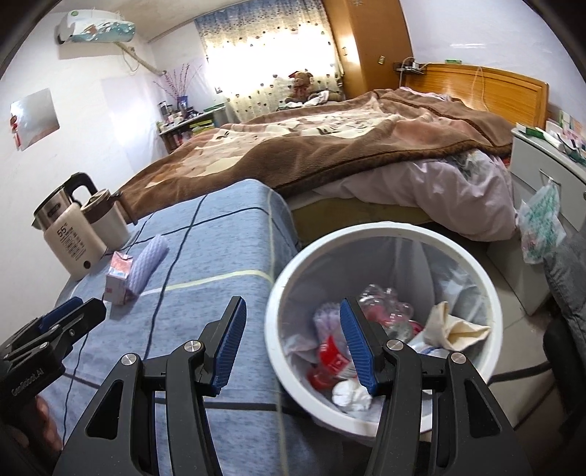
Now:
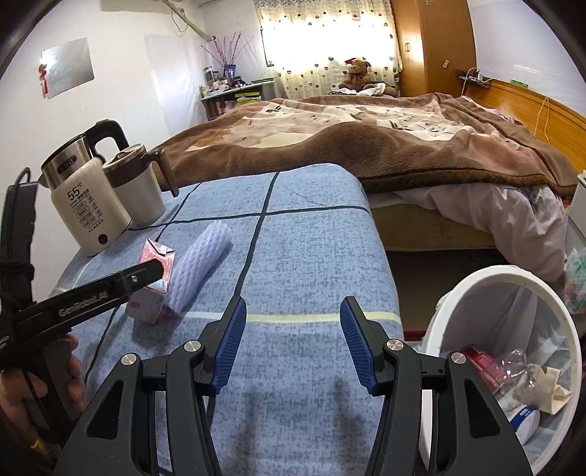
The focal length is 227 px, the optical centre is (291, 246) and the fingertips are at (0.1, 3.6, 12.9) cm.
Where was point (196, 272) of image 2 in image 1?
[145, 268]
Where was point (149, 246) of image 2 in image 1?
[116, 255]
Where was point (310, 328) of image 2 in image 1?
[203, 286]
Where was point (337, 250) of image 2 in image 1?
[230, 238]
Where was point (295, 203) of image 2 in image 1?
[212, 214]
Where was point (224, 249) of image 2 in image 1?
[163, 252]
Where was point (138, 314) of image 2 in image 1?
[112, 297]
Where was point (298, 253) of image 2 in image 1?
[205, 245]
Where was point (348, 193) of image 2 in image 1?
[250, 199]
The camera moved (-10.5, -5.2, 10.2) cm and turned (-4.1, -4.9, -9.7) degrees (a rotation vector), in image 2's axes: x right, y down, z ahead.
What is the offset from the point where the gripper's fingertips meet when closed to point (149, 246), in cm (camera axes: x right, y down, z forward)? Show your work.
Match in image 1: (116, 255)
Lens distortion: too large to triangulate
Estimated depth ~ 19.8 cm
Right of the camera ~ -14.5 cm
Down from the camera ~ -0.1 cm
Offset = (right, down, depth) - fingertips = (-14.5, -0.1, 19.8) - (0.1, 3.6, 12.9) = (-14.6, -3.7, 6.9) cm
Between the fingers? no
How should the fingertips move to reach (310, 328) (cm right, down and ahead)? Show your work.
Match in image 1: (203, 286)
Lens distortion: too large to triangulate
Estimated depth ~ 16.8 cm
Right of the camera ~ 1.5 cm
Down from the camera ~ 6.4 cm
Offset = (right, down, depth) - fingertips = (1.5, 6.4, 16.8) - (0.1, 3.6, 12.9) = (1.4, 2.8, 3.9) cm
Between the fingers? no
